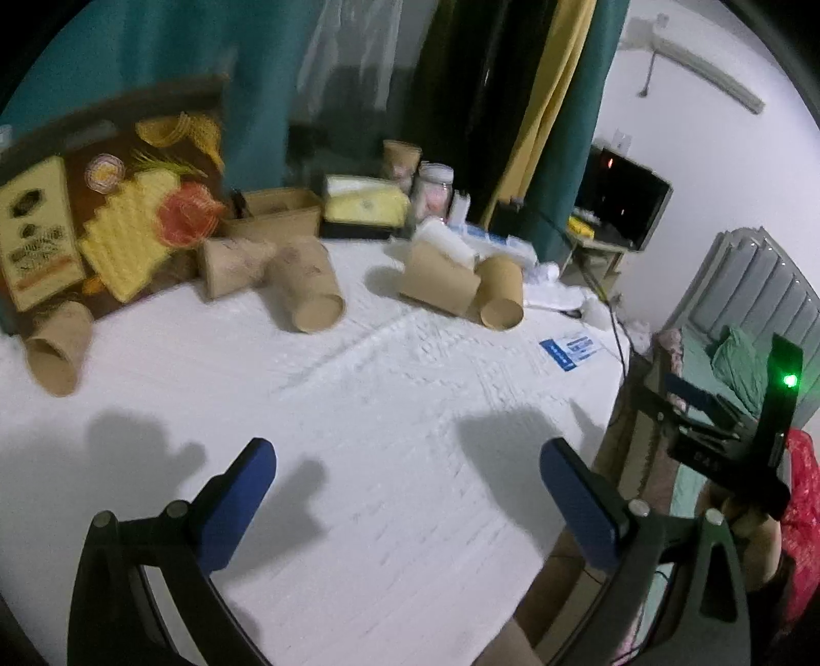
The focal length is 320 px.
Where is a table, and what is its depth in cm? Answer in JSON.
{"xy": [390, 410], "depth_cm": 27.3}
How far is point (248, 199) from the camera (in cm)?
41.0
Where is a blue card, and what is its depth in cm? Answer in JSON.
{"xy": [572, 351], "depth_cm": 39.6}
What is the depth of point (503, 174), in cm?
82.0
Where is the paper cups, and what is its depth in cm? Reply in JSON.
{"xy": [313, 292], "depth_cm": 28.7}
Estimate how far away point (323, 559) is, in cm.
17.2
